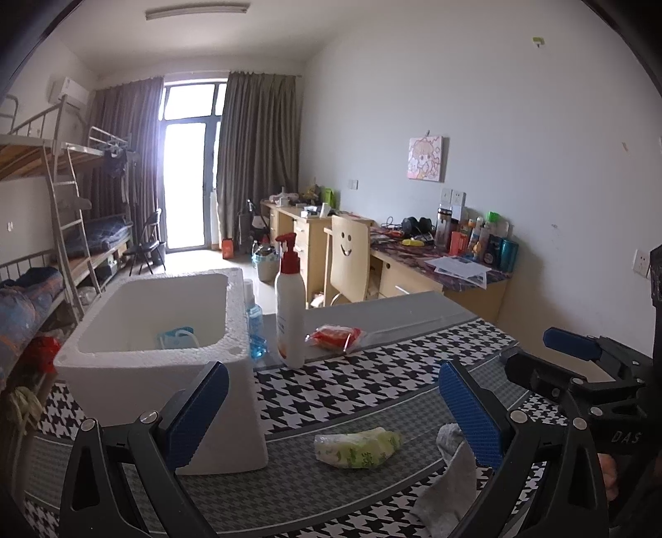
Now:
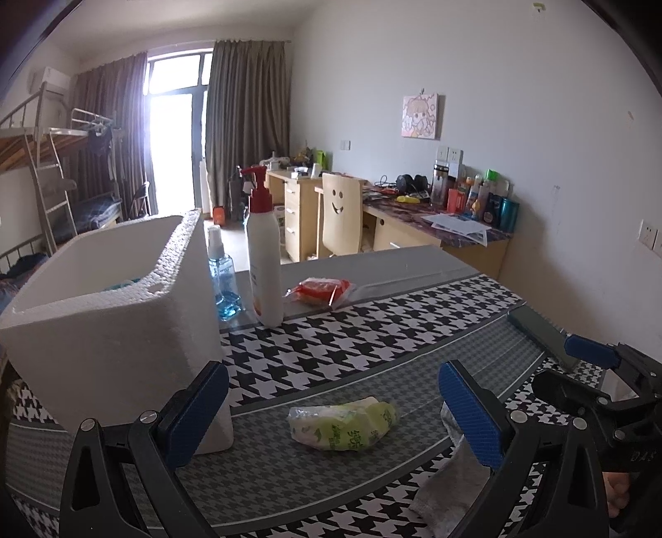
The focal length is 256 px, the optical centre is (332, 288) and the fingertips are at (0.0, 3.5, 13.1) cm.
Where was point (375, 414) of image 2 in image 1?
[383, 440]
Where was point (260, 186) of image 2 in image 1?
[290, 250]
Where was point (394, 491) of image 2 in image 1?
[398, 500]
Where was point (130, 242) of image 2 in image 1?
[177, 293]
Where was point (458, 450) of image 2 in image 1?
[450, 468]
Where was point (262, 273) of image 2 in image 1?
[289, 324]
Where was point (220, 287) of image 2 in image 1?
[250, 331]
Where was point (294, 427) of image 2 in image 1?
[319, 450]
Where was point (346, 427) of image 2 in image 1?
[361, 450]
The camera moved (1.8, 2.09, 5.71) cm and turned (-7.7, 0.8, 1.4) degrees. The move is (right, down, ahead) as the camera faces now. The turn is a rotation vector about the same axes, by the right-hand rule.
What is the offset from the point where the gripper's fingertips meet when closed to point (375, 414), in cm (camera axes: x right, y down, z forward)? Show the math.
Match in image 1: (383, 440)
Lens distortion: too large to triangulate
Depth ≈ 18.6 cm
Right of the camera ≈ 3.4 cm
Down from the camera ≈ 10.2 cm
From the fingertips = (right, down, depth) - fingertips = (3.4, 10.2, 18.6) - (0.0, 3.5, 13.1) = (3.4, 6.7, 5.5) cm
Between the fingers? no
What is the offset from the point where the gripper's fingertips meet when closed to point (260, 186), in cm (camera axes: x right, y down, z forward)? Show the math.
Match in image 1: (290, 250)
Lens distortion: too large to triangulate
Depth ≈ 24.8 cm
Right of the camera ≈ -7.7 cm
Down from the camera ≈ -10.8 cm
From the fingertips = (right, down, depth) - fingertips = (-7.7, -10.8, 24.8) - (0.0, 3.5, 13.1) = (-7.7, -14.3, 11.7) cm
Between the fingers? no
